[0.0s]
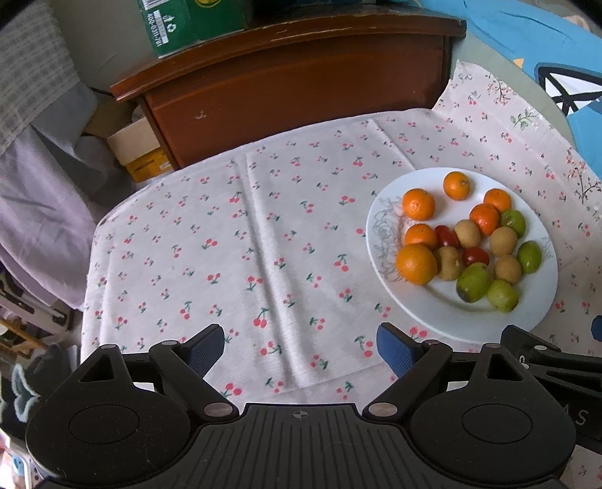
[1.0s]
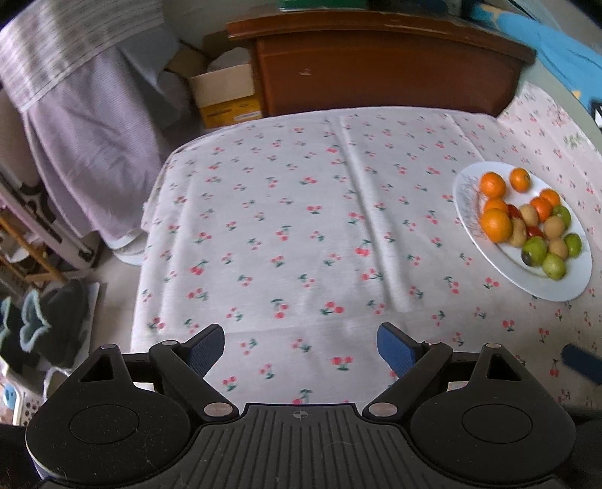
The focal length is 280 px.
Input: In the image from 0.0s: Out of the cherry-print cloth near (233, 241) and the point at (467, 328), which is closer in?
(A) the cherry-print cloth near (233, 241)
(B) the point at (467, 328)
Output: (B) the point at (467, 328)
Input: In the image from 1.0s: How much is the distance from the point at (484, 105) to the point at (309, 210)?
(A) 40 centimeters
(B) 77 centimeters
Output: (A) 40 centimeters
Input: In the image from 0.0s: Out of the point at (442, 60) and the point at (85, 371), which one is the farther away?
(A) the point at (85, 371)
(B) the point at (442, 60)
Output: (B) the point at (442, 60)
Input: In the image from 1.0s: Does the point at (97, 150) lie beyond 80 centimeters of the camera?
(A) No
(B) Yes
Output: (A) No
